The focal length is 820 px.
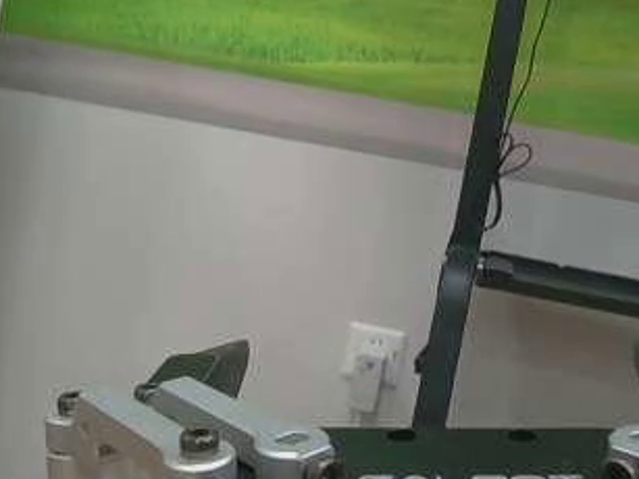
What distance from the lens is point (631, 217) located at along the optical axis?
1.170 metres

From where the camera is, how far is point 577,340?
1.207 meters

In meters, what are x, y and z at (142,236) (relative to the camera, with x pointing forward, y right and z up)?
(1.305, -0.272, 0.008)

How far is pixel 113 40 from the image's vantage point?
4.194ft

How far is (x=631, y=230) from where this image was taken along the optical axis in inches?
46.15

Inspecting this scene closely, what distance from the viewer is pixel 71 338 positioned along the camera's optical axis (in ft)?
4.409

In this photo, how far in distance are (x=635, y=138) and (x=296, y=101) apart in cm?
51.1

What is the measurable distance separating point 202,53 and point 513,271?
23.16 inches

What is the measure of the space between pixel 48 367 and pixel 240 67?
1.853 feet

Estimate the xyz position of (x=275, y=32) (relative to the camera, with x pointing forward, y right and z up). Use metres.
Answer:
(1.233, -0.066, 0.317)

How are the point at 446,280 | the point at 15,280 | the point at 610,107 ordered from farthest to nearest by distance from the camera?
the point at 15,280 > the point at 610,107 > the point at 446,280

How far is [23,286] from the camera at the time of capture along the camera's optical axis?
134.8 cm

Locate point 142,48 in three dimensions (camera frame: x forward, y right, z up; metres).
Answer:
(1.272, -0.272, 0.297)

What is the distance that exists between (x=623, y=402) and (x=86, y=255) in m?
0.856

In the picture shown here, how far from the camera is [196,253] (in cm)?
129.2

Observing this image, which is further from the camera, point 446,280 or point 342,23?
point 342,23

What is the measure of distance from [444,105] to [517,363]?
40.5 centimetres

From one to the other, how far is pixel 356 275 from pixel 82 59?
544 millimetres

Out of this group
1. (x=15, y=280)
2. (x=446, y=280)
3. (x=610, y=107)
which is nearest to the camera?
(x=446, y=280)

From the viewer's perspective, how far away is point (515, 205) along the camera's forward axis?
3.936ft

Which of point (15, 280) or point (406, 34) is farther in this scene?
point (15, 280)

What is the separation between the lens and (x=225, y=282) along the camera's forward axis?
1.289m

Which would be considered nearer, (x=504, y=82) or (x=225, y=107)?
(x=504, y=82)
